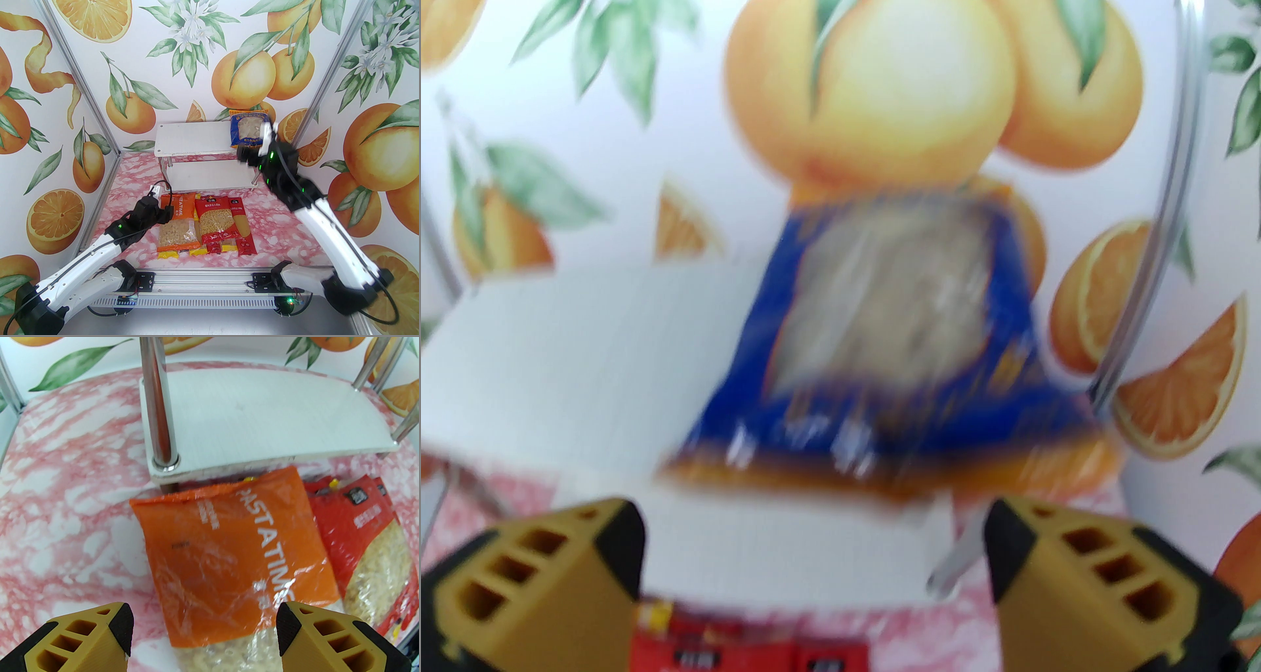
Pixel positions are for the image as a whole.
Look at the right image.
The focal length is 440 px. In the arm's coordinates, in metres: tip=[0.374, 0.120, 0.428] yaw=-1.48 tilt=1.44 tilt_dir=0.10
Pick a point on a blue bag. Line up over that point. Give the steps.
Blue bag: at (893, 354)
Going straight down, the gripper lands at: (836, 619)
Gap right in the picture ≈ 0.030 m
Gap up in the picture ≈ 0.094 m
Picture right, in the arm's axes = (cos(yaw), sin(yaw)) = (cos(-1.48), sin(-1.48)) = (0.091, -0.996)
Picture up, in the arm's axes = (-sin(yaw), cos(yaw)) = (0.996, 0.091)
Move = gap right × picture right + gap up × picture up = 0.030 × (0.091, -0.996) + 0.094 × (0.996, 0.091) = (0.096, -0.021) m
New position = tip + move = (0.374, 0.120) + (0.096, -0.021) = (0.470, 0.099) m
Distance to move = √(0.096² + (-0.021)²) = 0.098 m
Lined up already (within 0.02 m)? 0.098 ≥ 0.02, so no
